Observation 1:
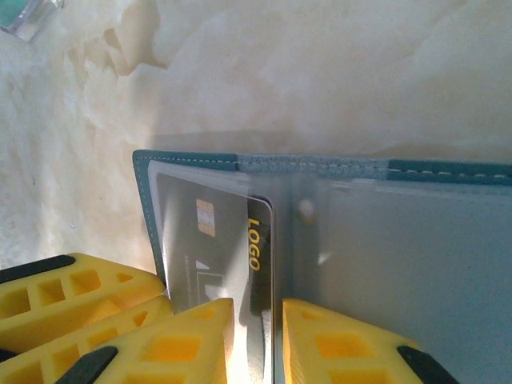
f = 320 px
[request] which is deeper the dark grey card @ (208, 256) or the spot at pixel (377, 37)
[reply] The dark grey card @ (208, 256).
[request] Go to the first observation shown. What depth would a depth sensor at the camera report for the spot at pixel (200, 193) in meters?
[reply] 0.096 m.
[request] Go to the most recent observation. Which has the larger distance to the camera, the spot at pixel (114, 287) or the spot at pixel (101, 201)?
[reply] The spot at pixel (101, 201).
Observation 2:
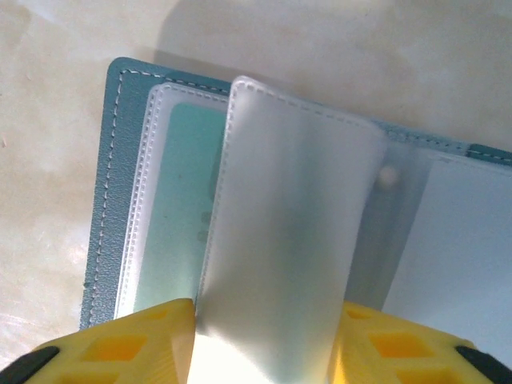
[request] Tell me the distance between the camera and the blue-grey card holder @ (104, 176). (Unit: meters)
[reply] 0.095 m.
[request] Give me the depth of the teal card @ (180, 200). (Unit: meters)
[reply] 0.093 m.
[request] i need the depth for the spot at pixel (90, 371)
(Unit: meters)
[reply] 0.057 m.
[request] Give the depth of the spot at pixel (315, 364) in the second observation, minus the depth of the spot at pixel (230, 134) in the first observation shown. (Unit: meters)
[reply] -0.025 m.
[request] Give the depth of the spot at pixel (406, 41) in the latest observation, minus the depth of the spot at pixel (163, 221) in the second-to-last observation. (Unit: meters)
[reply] -0.027 m.
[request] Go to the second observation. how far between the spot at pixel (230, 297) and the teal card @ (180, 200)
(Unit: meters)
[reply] 0.031 m.
